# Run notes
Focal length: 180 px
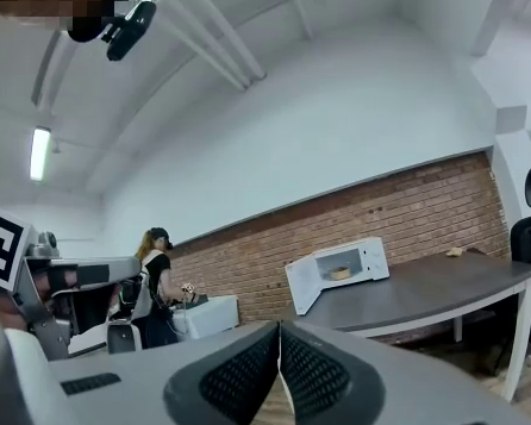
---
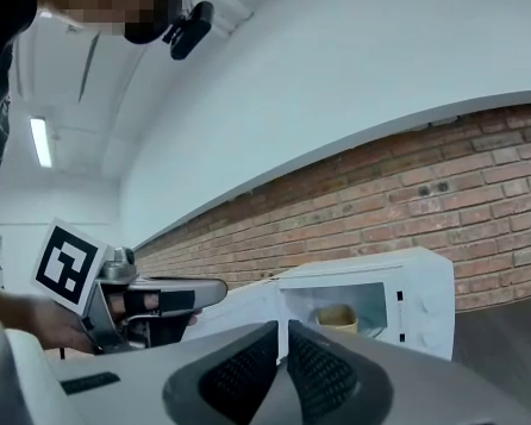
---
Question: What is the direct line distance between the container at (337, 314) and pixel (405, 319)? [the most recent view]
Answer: Straight line: 27.4 centimeters.

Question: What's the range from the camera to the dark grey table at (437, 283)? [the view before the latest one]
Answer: Depth: 54.5 centimeters.

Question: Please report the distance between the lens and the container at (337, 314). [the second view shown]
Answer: About 51.0 centimeters.

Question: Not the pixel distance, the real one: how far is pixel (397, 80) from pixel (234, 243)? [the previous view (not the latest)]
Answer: That's roughly 200.3 centimeters.

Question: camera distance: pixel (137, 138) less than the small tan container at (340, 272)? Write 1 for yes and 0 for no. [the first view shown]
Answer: 0

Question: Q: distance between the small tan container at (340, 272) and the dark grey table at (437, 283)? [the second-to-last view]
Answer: Around 55.7 centimeters.

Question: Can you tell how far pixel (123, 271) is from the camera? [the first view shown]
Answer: 17.2 centimeters or so.

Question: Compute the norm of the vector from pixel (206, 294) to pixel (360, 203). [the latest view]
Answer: My estimate is 62.4 centimeters.

